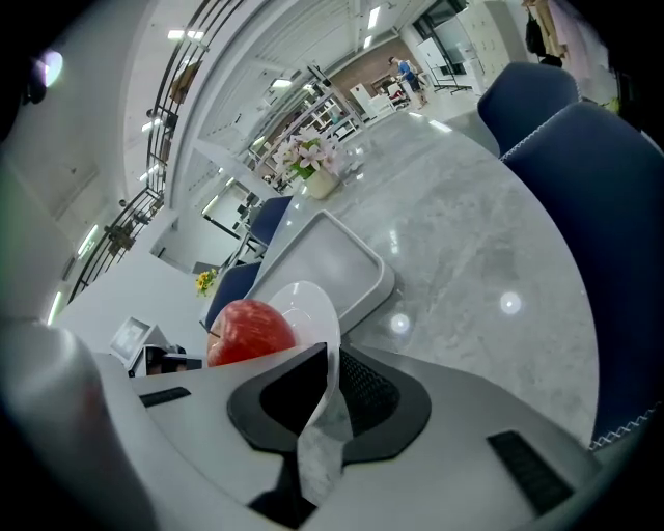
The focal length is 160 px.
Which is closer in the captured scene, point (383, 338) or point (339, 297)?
point (383, 338)

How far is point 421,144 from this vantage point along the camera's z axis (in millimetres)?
269

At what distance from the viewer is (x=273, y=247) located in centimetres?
54.5

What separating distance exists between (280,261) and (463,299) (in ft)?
1.17

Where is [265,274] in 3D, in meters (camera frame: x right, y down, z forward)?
(-0.173, 0.012, 0.381)

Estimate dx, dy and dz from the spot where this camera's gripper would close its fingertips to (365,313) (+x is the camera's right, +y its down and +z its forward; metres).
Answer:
(0.043, -0.005, 0.059)

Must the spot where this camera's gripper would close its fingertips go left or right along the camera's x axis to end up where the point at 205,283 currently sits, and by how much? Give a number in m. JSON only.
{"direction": "left", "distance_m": 0.915}

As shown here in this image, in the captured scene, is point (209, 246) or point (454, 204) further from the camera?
point (209, 246)

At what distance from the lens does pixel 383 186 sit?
28.6cm

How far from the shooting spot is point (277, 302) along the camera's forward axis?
0.17 meters

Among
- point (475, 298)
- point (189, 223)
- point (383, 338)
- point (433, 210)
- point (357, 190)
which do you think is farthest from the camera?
point (189, 223)

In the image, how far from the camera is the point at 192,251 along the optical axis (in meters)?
3.84

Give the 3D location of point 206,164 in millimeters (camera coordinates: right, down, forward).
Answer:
(-3556, -2978, 3204)

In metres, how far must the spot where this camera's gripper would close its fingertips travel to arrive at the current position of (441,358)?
0.11

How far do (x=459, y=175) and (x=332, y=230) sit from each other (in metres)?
0.23

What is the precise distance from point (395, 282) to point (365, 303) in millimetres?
49

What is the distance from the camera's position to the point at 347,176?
1.393 feet

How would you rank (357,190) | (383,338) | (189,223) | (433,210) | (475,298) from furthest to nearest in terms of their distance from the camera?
(189,223) > (357,190) > (433,210) > (383,338) > (475,298)

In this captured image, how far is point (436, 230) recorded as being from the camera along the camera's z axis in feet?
0.56

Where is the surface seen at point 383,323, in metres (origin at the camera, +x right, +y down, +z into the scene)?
(0.056, 0.060, 0.165)

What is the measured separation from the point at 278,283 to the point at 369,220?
235mm

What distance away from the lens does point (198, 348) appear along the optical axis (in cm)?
186.2

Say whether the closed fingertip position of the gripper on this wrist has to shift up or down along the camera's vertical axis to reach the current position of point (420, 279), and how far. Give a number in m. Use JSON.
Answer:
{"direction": "up", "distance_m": 0.042}

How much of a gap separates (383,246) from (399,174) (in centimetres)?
17.4

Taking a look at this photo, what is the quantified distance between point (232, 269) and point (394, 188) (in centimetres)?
64.3

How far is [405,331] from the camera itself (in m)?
0.14
